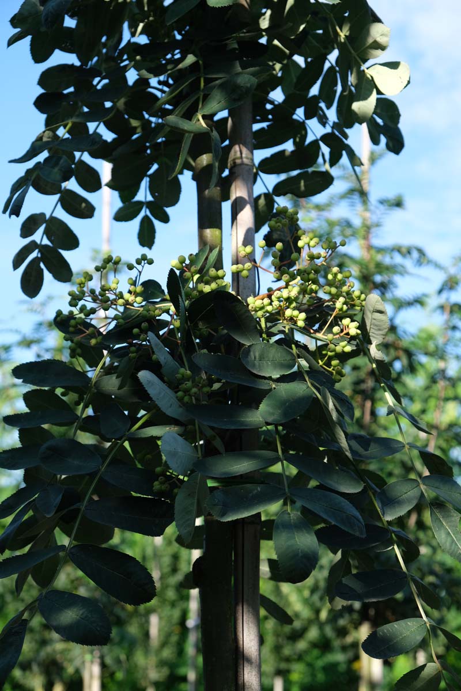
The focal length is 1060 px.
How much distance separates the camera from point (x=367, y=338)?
85.6 cm
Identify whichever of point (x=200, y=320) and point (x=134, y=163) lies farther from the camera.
point (x=134, y=163)
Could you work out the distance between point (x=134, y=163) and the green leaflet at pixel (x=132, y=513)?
40.4 cm
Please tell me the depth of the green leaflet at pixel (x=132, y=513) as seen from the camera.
72.7 cm
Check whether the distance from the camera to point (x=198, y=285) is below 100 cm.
yes
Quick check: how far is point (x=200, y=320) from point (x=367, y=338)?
14.4 cm
